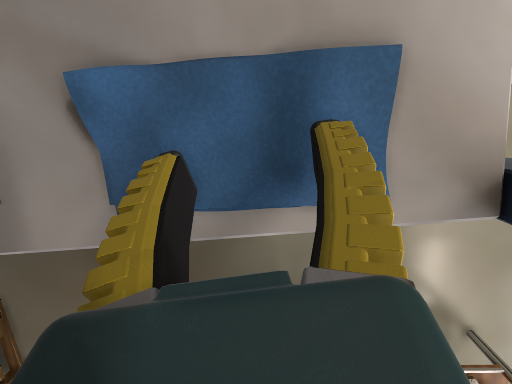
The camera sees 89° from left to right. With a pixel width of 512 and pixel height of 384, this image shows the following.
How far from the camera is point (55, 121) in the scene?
18.3 cm

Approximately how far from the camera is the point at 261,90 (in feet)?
0.531

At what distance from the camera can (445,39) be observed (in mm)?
150

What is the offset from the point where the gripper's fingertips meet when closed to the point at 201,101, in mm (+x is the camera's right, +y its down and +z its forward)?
(-31, -42, 26)

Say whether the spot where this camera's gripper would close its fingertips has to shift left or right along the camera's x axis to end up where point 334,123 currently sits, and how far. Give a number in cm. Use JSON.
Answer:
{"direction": "right", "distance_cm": 4.0}

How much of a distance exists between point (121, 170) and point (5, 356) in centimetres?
208.6

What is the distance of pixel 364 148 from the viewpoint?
102mm

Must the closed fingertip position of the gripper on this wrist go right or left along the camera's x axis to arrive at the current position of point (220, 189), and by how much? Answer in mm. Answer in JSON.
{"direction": "left", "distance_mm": 21}

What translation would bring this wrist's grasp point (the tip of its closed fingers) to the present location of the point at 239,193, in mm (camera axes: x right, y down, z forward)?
(-8, 16, 38)

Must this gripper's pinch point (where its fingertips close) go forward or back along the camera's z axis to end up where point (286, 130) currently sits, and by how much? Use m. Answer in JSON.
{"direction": "forward", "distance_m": 0.022}

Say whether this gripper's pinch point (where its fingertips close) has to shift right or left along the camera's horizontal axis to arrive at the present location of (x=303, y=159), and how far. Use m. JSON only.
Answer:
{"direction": "right", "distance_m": 0.033}

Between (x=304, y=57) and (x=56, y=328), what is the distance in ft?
0.519

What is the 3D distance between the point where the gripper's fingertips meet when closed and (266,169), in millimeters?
33

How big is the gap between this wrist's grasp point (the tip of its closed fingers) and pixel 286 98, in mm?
51

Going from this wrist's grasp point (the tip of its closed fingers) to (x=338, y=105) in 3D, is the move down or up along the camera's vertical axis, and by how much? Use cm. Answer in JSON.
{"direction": "up", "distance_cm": 3.6}

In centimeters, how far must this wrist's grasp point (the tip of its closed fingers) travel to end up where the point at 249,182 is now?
3.7

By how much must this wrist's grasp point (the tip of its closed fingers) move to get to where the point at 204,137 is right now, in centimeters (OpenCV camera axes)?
(-3.0, -2.1, 3.2)

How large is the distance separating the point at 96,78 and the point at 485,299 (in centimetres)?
158.9

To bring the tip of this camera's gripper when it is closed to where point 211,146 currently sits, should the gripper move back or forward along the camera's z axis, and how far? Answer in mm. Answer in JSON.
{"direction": "forward", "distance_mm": 34}

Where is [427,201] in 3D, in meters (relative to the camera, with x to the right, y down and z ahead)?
(0.112, 0.006, 0.170)
